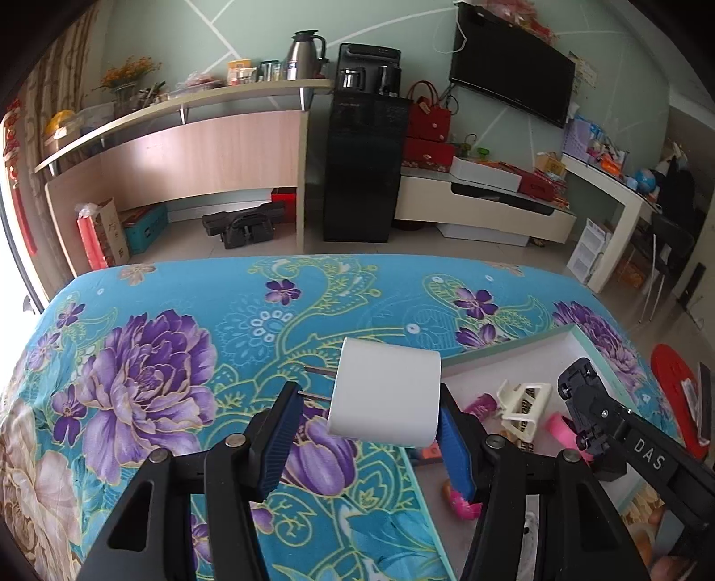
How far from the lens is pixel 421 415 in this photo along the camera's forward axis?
92 millimetres

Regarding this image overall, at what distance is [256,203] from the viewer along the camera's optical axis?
1388 mm

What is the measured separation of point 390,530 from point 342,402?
5.51 inches

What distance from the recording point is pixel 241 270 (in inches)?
13.46

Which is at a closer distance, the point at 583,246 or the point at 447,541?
the point at 447,541

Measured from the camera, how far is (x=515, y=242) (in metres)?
1.515

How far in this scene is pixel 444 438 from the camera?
90 millimetres

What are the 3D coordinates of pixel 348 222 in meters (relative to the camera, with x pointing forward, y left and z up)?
(1.224, 0.065, 0.430)

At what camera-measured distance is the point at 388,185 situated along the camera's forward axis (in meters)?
1.125

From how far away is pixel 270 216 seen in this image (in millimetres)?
1132

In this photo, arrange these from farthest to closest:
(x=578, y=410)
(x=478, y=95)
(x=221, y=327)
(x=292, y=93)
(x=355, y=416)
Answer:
(x=478, y=95) → (x=292, y=93) → (x=221, y=327) → (x=578, y=410) → (x=355, y=416)

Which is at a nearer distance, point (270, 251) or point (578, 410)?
point (578, 410)

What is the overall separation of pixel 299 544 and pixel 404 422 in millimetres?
145

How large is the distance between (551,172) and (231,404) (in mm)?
2131

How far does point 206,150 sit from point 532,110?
1.866 meters

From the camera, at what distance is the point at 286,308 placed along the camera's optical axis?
11.83 inches

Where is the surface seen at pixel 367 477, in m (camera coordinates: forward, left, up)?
(0.185, -0.003, -0.125)

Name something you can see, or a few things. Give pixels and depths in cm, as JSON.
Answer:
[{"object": "white clip", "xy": [525, 400], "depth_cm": 21.2}, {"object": "white plug charger", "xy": [384, 393], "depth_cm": 9.7}, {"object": "mint-edged white tray", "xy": [505, 353], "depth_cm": 27.1}, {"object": "car", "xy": [577, 375], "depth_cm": 15.4}]
